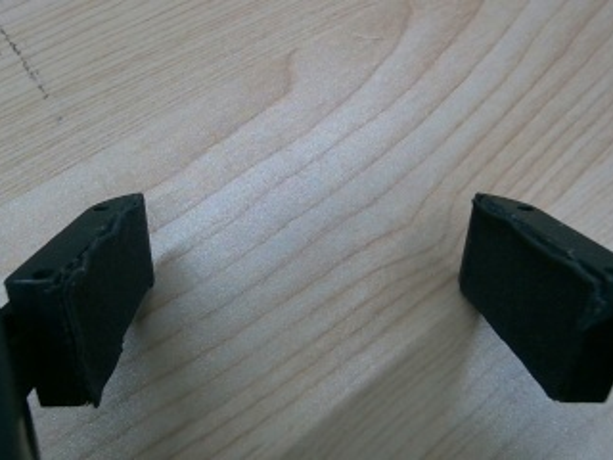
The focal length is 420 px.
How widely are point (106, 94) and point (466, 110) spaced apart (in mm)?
113

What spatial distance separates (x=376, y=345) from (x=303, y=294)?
0.071ft

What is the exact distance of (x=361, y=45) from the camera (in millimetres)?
142

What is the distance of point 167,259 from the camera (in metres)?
0.11

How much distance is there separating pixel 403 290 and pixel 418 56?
8.1 cm

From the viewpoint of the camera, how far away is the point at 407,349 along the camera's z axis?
0.10 meters

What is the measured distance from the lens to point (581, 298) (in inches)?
2.45

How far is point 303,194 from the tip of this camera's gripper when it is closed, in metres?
0.01

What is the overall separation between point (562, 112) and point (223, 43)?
111mm

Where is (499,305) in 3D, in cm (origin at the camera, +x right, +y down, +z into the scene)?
(3.7, 1.5, 8.2)

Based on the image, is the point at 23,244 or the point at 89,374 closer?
the point at 89,374

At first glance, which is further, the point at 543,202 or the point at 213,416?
the point at 543,202

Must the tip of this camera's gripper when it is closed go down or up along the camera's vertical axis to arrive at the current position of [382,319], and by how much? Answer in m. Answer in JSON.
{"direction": "down", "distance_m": 0.020}

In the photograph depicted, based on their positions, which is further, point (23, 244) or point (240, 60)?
point (240, 60)

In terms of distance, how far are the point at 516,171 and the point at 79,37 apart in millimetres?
146

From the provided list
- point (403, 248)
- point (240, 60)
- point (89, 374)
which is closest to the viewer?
point (89, 374)

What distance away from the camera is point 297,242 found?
11.1 cm

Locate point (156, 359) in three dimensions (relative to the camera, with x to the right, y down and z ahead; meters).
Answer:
(-0.036, 0.031, 0.097)

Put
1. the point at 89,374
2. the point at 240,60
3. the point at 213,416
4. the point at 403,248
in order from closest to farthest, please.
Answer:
the point at 89,374
the point at 213,416
the point at 403,248
the point at 240,60

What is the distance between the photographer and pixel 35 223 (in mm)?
108

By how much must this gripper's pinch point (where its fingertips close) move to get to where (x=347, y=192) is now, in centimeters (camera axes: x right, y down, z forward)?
(0.9, -1.3, 0.7)

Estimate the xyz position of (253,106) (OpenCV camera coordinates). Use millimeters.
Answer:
(-17, -38, 128)

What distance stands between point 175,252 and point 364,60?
0.09m

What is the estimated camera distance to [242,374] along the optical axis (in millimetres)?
97

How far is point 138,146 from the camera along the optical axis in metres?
0.12

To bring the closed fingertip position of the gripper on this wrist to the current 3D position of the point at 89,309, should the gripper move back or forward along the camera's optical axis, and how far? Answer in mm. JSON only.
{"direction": "back", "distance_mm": 46}

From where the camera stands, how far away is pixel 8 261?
0.10 meters
